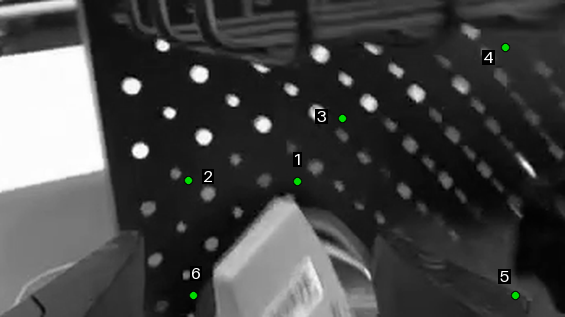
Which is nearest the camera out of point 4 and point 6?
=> point 6
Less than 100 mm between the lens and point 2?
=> no
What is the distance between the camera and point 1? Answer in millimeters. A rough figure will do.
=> 237
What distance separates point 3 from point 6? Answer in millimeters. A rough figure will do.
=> 103
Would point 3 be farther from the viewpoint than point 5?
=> yes
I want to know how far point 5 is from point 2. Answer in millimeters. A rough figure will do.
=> 148
